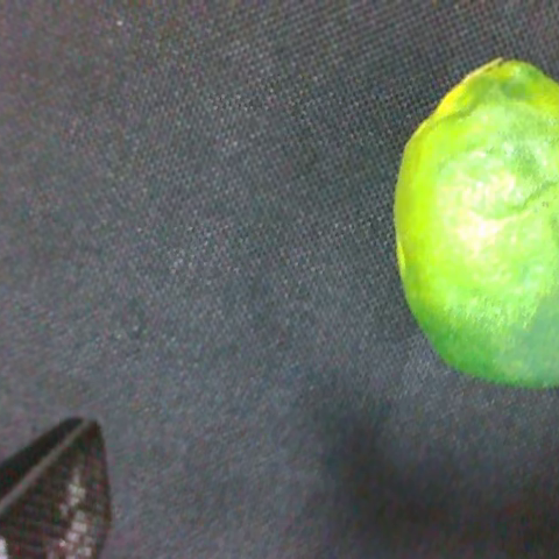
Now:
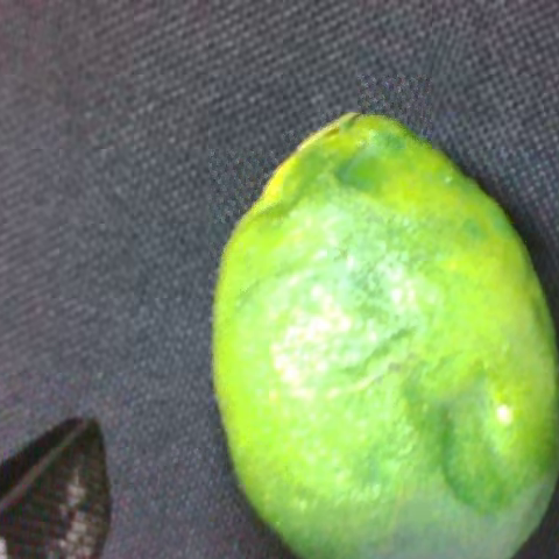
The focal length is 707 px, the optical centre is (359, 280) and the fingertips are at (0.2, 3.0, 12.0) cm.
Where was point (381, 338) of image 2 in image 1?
[535, 187]
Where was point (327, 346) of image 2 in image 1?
[500, 193]
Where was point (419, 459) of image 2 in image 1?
[557, 266]
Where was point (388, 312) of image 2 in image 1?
[539, 172]
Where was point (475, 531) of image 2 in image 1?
out of view
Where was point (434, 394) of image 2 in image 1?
out of view
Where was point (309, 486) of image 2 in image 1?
[481, 286]
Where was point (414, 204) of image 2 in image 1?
[552, 109]
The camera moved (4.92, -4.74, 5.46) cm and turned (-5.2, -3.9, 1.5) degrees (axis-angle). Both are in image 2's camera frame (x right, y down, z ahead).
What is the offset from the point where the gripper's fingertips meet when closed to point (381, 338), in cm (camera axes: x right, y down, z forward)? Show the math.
Same point in image 1: (535, 187)
Lens distortion: small
Corrected for the turn = (535, 187) rotated by (5.2, 3.9, -1.5) degrees = (587, 113)
Parallax in y = 113 - 338 = -225 px
Pixels from centre = 113 - 280 = -167 px
Depth = (focal length · move down - pixels from centre · move ahead) / parallax = (707 · (-4.74) - (-167) · 5.46) / (-225) = (-3351.18 - (-911.82)) / (-225) = -2439.36 / (-225) = 10.8 cm
Right of the camera = (x - centre x) · depth / focal length = (381 - 359) · 10.8 / 707 = 0.3 cm
Down from the camera = (y - centre y) · depth / focal length = (338 - 280) · 10.8 / 707 = 0.9 cm
Offset = (right, down, depth) - fingertips = (0.3, 0.9, 10.8) - (0.2, 3.0, 12.0) = (0.1, -2.1, -1.2) cm
Between the fingers? no
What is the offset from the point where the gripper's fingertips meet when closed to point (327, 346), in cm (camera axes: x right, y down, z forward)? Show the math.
Same point in image 1: (500, 193)
Lens distortion: small
Corrected for the turn = (500, 193) rotated by (5.2, 3.9, -1.5) degrees = (550, 121)
Parallax in y = 121 - 346 = -225 px
Pixels from centre = 121 - 280 = -159 px
Depth = (focal length · move down - pixels from centre · move ahead) / parallax = (707 · (-4.74) - (-159) · 5.46) / (-225) = (-3351.18 - (-868.14)) / (-225) = -2483.04 / (-225) = 11.0 cm
Right of the camera = (x - centre x) · depth / focal length = (327 - 359) · 11.0 / 707 = -0.5 cm
Down from the camera = (y - centre y) · depth / focal length = (346 - 280) · 11.0 / 707 = 1.0 cm
Offset = (right, down, depth) - fingertips = (-0.5, 1.0, 11.0) - (0.2, 3.0, 12.0) = (-0.7, -2.0, -1.0) cm
Between the fingers? no
